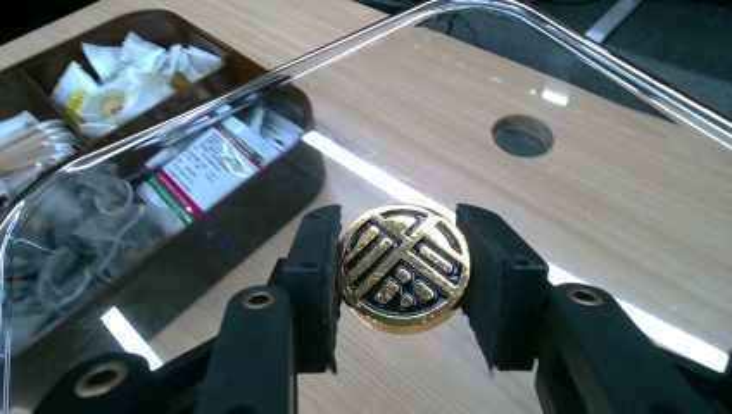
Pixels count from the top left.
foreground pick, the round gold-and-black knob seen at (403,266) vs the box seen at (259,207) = The round gold-and-black knob.
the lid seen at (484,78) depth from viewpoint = 358 mm.
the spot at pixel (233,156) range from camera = 249 mm.
